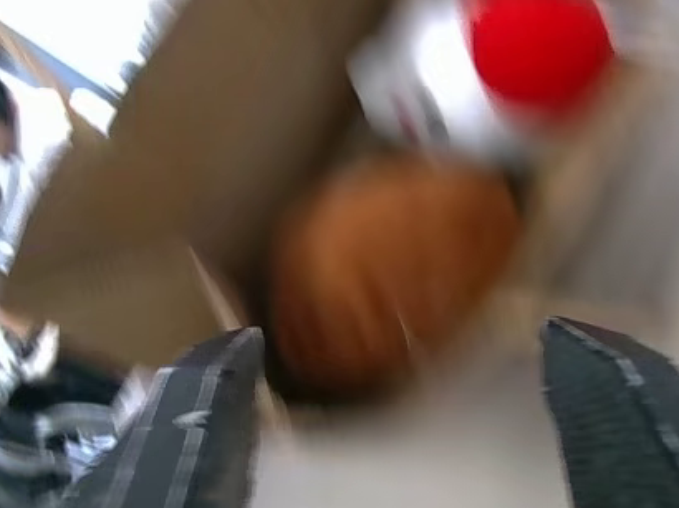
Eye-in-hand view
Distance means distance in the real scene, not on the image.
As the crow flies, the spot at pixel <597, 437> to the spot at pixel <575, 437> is 9 mm.
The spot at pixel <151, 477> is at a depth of 63 mm.
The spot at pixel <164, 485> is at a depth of 61 mm.
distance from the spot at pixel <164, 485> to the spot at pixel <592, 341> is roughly 55 mm
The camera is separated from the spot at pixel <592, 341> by 84 mm.
